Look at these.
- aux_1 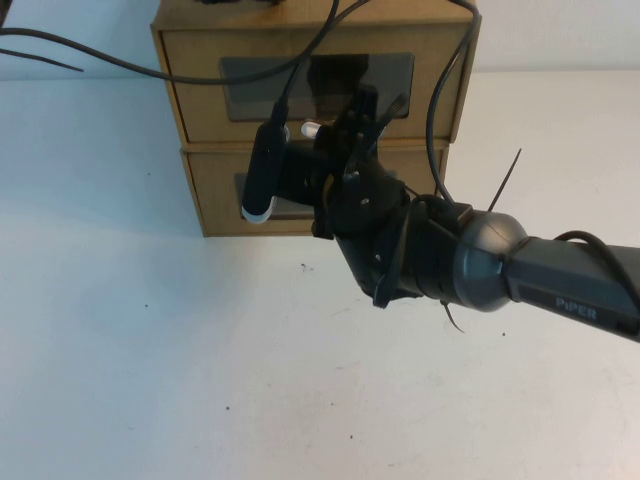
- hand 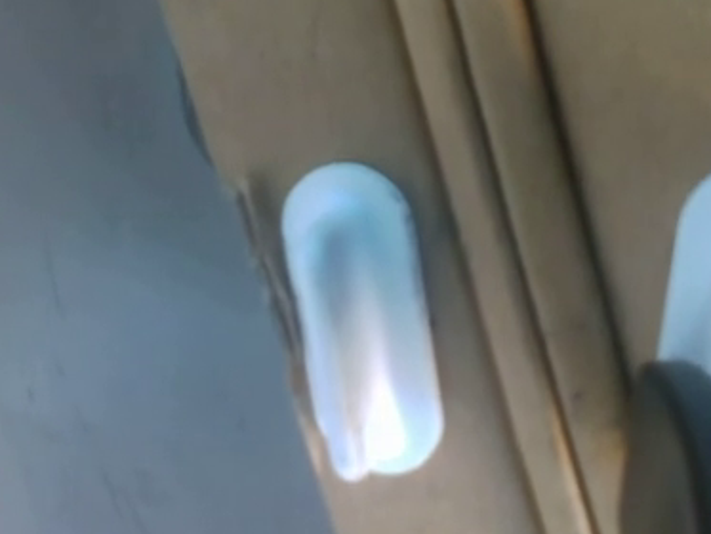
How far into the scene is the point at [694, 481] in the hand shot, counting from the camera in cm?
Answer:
around 9.2 cm
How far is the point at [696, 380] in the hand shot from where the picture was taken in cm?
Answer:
around 10.9 cm
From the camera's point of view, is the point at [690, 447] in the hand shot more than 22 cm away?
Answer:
no
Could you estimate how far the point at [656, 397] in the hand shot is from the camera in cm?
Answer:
around 11.3 cm
